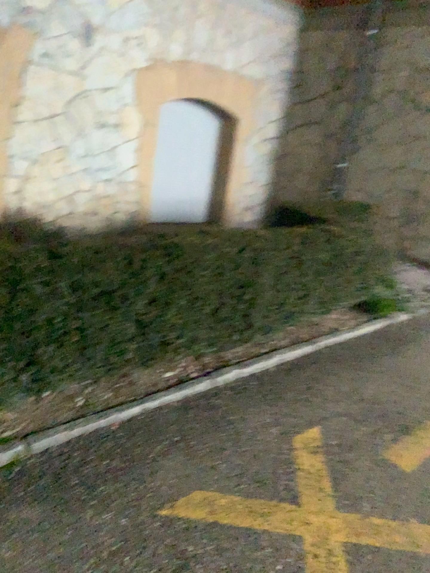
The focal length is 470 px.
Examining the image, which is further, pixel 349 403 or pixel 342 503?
pixel 349 403

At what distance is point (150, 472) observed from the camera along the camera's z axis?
1.99 metres

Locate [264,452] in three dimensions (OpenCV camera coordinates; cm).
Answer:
(23, 81, 222)

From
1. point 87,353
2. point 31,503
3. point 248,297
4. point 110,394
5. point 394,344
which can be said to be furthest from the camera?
point 394,344

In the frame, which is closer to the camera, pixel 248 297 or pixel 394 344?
pixel 248 297

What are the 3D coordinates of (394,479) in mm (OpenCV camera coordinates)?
(819, 905, 2156)

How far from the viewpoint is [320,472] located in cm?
214

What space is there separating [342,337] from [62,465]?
90.2 inches

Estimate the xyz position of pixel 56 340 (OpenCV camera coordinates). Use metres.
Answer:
(-0.67, 0.25, 2.00)

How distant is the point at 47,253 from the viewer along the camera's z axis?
205 centimetres

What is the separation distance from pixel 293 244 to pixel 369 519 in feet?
5.17

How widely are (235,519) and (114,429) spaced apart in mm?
698

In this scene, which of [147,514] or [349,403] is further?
[349,403]

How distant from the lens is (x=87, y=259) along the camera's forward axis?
6.82ft

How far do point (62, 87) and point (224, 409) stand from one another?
375cm

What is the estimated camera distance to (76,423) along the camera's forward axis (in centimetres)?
218

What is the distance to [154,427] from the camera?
226 cm

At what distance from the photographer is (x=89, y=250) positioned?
7.07 feet

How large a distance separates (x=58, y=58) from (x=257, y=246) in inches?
128

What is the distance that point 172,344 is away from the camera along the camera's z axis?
243 cm

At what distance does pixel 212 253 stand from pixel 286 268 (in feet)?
1.91

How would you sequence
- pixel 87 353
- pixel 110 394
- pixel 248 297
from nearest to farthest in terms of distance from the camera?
1. pixel 87 353
2. pixel 110 394
3. pixel 248 297

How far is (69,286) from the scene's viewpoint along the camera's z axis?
2.00 m
